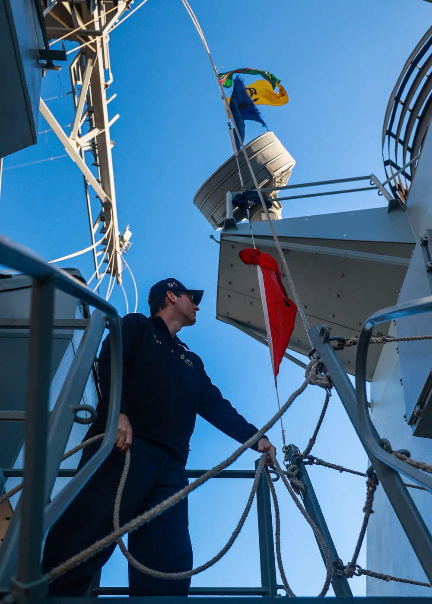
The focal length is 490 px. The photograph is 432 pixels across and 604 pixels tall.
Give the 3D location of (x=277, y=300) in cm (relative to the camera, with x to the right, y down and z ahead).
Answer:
(45, -1, 356)

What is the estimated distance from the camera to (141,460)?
77.7 inches

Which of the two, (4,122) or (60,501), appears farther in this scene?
(4,122)

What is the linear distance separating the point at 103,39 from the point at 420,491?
7.73 m

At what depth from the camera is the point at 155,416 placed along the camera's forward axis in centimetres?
214

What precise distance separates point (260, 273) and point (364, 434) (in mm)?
2387

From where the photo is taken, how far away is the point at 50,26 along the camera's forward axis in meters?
6.97

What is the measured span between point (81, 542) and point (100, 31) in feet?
23.3

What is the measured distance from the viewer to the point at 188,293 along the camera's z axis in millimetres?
2908

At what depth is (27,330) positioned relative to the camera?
2842 millimetres

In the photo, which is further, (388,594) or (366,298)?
(366,298)

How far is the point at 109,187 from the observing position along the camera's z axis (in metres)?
9.50

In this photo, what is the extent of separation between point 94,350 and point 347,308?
12.8 feet

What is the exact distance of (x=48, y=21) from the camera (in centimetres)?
691

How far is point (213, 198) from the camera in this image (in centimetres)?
705

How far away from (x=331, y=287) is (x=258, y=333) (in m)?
1.29

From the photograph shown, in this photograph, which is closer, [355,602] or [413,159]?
[355,602]

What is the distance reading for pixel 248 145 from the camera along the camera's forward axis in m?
7.29

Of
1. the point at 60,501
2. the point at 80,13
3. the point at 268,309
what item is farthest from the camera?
the point at 80,13

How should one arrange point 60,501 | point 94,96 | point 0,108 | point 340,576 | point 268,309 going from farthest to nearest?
point 94,96, point 268,309, point 0,108, point 340,576, point 60,501

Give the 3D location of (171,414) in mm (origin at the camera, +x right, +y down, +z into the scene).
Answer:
(-199, 508, 2184)

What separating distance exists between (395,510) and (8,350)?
227 centimetres

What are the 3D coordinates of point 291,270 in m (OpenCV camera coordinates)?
(0.77, -0.32, 4.92)
